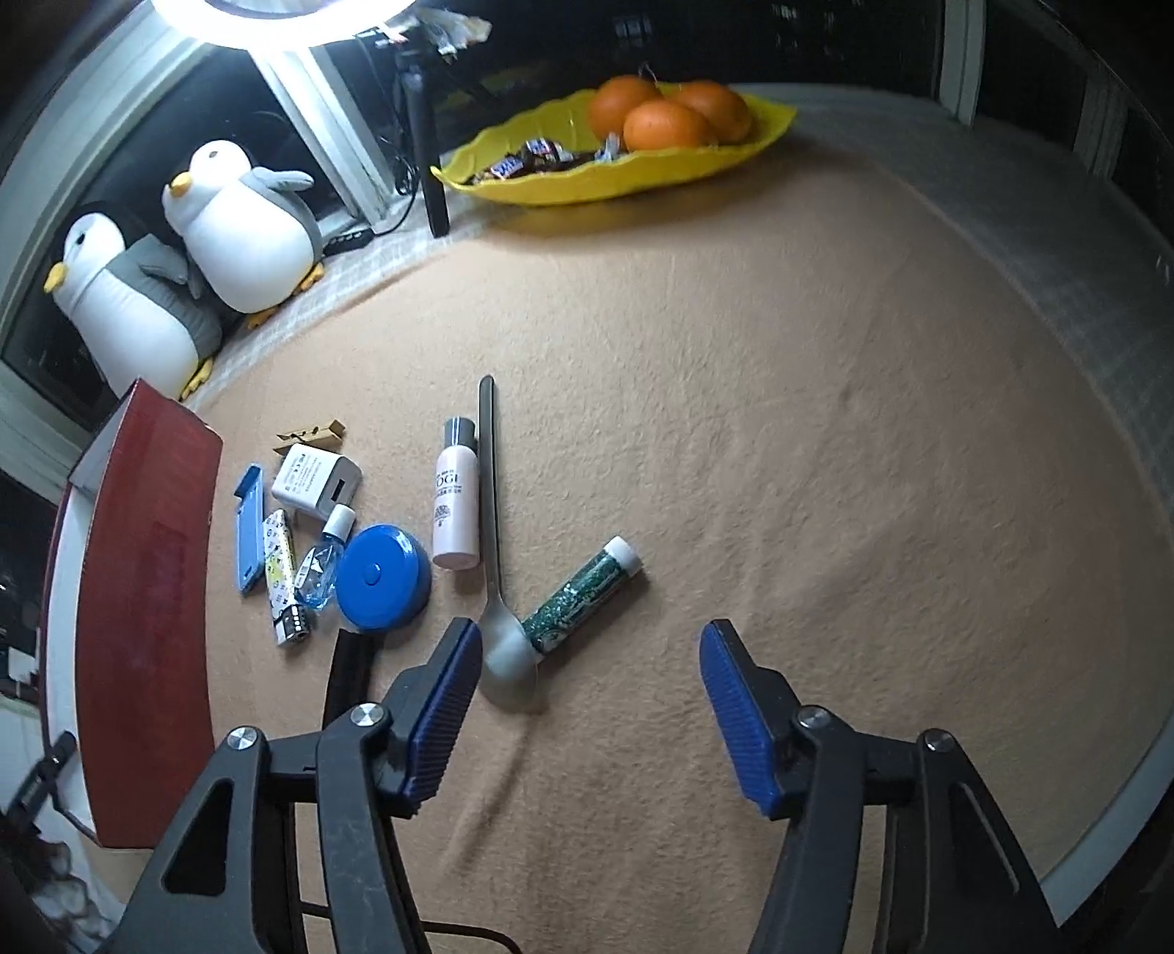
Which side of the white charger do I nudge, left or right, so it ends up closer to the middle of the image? left
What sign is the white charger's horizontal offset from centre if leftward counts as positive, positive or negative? positive
